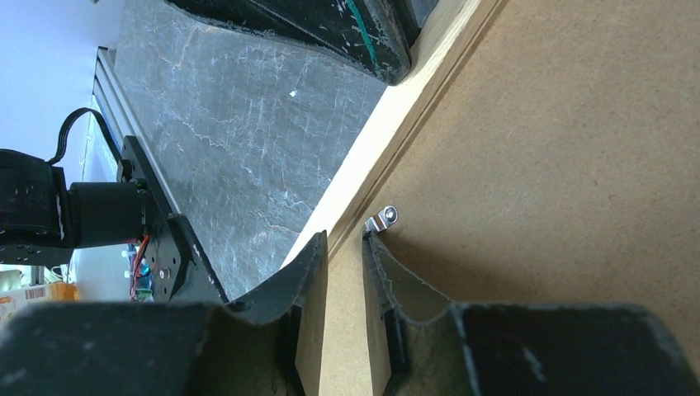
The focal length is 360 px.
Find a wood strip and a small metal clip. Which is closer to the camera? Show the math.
Wood strip: pixel (460, 16), depth ≈ 11.2 cm
Small metal clip: pixel (382, 220), depth ≈ 14.9 cm
Comparison: 11.2 < 14.9
Closer to the camera: wood strip
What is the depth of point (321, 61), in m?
0.188
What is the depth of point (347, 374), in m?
0.167
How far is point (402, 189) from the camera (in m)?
0.142
